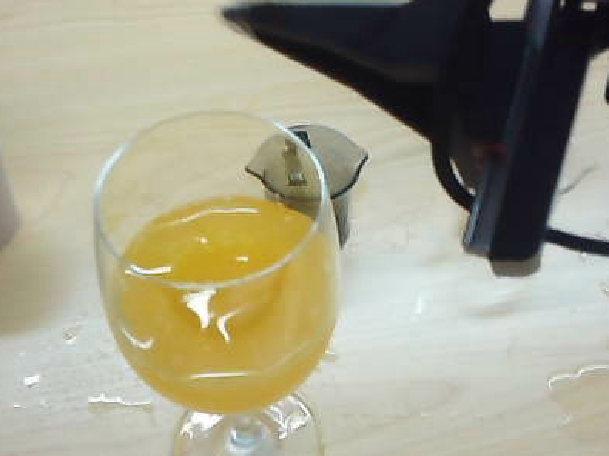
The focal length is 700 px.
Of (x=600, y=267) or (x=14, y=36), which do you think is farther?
(x=14, y=36)

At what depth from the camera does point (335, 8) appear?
0.185 metres

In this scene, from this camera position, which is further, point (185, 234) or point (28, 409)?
point (28, 409)

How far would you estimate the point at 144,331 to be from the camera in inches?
8.08

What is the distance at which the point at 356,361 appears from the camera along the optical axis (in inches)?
14.98

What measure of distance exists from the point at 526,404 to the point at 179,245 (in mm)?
226

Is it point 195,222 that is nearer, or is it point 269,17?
point 269,17

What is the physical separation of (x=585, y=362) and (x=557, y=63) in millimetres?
266

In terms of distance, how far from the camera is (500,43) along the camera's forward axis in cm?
16.8

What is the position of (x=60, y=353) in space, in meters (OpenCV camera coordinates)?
(-0.134, 0.069, 0.380)

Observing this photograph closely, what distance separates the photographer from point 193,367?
203 mm

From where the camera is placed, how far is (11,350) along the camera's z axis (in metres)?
0.380

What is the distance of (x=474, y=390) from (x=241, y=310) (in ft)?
0.686

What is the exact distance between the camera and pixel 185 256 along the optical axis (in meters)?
0.228

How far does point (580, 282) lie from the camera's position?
1.359ft

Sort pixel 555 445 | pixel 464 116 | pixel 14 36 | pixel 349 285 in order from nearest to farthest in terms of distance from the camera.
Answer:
pixel 464 116
pixel 555 445
pixel 349 285
pixel 14 36

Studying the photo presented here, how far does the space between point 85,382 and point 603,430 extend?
0.882 ft

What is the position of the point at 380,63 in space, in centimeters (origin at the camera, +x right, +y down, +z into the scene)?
(1.9, -4.2, 18.2)

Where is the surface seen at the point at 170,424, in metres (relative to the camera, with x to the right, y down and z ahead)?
(-0.069, 0.101, 0.356)

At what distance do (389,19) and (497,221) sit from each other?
0.060 m

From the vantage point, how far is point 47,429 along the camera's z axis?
1.160ft

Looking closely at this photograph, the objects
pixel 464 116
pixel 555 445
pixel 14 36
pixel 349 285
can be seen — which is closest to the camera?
pixel 464 116

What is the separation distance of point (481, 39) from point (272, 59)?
0.378 metres
